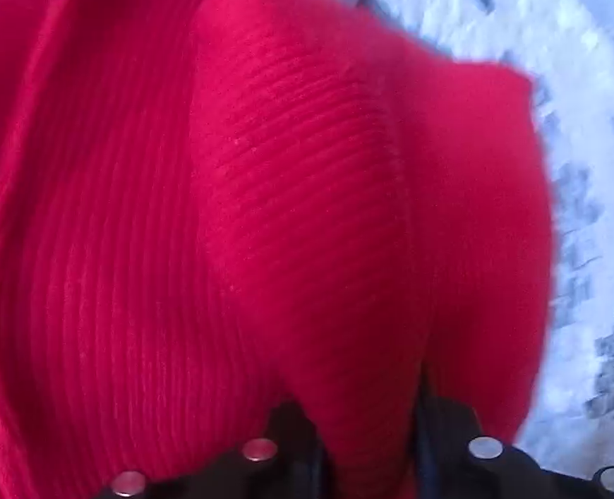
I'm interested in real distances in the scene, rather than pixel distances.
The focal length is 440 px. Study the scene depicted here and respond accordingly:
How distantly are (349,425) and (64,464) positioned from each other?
0.079 metres

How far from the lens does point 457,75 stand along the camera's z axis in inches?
7.45

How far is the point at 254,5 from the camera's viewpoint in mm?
103

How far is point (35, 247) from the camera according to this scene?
9.4 centimetres

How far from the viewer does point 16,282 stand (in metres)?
0.091

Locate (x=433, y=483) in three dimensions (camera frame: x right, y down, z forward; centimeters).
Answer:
(2.3, 4.4, 7.1)

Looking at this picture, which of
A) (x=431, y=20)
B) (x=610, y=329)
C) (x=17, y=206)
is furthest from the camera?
(x=610, y=329)

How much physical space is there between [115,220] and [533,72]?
1.037 feet

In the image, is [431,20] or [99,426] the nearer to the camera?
[99,426]

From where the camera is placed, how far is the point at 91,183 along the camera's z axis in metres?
0.101

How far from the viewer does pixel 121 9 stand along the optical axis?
0.338ft

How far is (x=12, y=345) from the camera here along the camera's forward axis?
8.9cm

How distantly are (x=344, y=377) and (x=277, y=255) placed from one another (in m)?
0.029

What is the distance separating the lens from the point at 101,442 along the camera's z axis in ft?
0.323

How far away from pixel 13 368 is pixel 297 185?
0.085 meters

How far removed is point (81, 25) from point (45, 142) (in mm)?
33

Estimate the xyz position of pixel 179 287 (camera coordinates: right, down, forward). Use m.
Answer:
(-0.033, 0.010, 0.107)

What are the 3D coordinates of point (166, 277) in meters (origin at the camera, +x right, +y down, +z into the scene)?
(-0.036, 0.007, 0.106)

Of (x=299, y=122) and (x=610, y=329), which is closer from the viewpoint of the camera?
(x=299, y=122)

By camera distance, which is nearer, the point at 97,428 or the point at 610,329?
the point at 97,428

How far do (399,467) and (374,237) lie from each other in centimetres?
5.6

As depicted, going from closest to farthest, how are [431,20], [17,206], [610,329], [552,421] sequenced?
[17,206]
[431,20]
[552,421]
[610,329]

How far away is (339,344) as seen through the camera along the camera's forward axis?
8.8 centimetres
